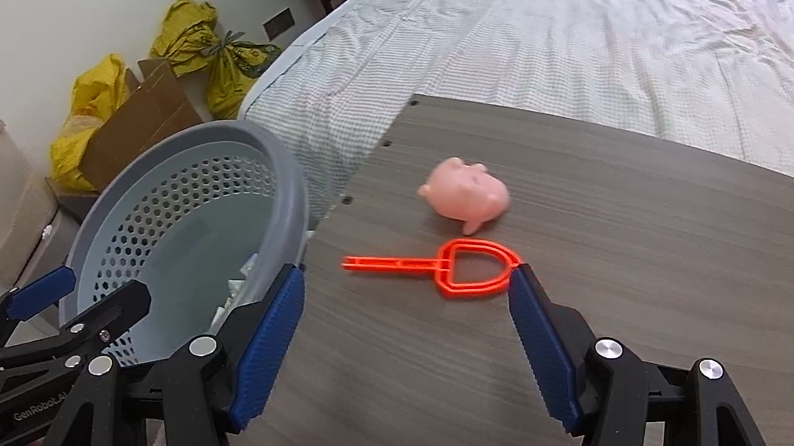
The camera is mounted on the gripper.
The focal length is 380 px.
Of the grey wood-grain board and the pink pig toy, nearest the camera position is the grey wood-grain board.
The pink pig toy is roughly 1.7 in across.
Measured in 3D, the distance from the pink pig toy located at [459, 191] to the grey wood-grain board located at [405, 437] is 5.2 in.
